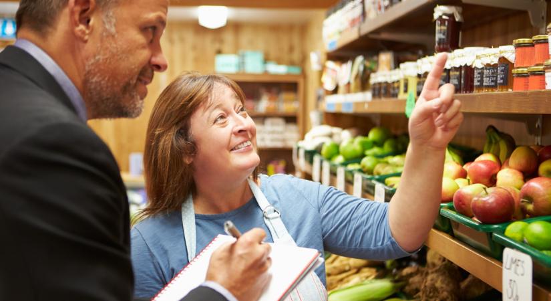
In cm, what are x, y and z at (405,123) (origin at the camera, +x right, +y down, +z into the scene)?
(81, -17, 335)

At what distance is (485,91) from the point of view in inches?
63.3

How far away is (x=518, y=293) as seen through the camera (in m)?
1.13

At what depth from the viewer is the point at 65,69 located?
1026 mm

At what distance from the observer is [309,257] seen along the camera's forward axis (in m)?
1.30

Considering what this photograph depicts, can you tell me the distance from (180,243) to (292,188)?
418 mm

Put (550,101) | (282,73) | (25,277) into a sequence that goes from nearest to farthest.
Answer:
(25,277)
(550,101)
(282,73)

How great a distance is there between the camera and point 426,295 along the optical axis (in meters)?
2.04

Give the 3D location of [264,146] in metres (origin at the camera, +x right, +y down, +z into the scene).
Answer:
(-0.15, -0.06, 7.39)

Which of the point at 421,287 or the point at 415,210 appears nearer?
the point at 415,210

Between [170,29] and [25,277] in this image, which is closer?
[25,277]

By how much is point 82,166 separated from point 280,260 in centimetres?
62

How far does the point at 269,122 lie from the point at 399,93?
5.05m

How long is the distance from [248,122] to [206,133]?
0.14 m

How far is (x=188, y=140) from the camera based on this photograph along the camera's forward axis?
1.75 m

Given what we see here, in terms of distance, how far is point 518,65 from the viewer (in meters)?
1.46

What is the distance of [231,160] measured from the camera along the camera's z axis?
1.68m

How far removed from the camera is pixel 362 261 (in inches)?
108

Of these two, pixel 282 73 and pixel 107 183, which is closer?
pixel 107 183

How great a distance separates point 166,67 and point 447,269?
135 centimetres

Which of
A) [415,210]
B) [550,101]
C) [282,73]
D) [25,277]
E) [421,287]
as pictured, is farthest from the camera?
[282,73]

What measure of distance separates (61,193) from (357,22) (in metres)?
2.39

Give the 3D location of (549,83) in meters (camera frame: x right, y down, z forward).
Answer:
(0.66, -0.16, 1.29)
